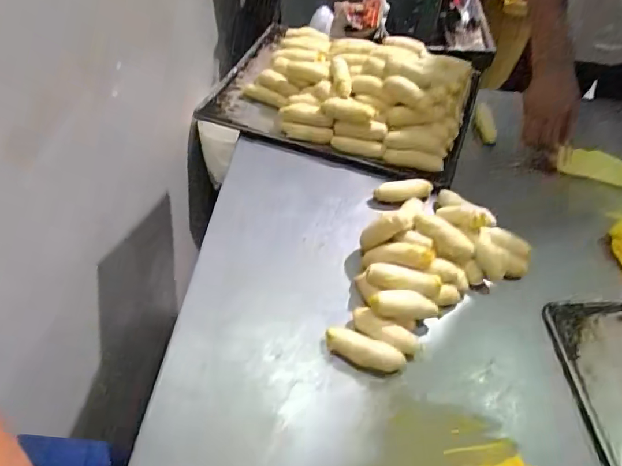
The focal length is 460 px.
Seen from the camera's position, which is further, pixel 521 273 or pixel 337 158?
pixel 337 158

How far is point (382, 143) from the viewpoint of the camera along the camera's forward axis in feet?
2.485

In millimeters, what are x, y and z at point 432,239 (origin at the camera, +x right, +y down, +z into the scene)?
(158, 8, 593)

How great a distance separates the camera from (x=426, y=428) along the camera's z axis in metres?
0.518

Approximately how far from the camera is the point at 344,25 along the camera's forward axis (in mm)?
1434

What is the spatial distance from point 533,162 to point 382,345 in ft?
1.470

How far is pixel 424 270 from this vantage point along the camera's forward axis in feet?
1.890

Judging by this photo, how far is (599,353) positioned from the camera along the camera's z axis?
0.574 m

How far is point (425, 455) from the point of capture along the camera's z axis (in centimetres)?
49.9

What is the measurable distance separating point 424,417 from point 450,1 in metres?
1.314

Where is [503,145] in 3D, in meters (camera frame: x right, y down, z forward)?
(0.342, -0.156, 0.811)

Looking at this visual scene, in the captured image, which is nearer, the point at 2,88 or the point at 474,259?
the point at 2,88

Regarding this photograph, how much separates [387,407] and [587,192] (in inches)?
21.12

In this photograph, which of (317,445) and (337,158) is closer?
(317,445)

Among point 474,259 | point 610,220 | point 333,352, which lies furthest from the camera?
point 610,220

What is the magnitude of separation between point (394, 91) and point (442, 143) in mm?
121

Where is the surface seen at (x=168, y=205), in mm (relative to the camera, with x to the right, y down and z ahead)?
(-367, -72, 1179)

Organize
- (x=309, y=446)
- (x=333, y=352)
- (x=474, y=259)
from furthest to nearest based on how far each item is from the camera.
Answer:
(x=474, y=259)
(x=333, y=352)
(x=309, y=446)

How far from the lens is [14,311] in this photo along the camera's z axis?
69.3cm

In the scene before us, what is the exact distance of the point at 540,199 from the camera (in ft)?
2.597

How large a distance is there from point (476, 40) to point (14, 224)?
1.546 m

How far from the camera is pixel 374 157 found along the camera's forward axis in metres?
0.775

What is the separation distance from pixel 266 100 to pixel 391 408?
1.914 ft
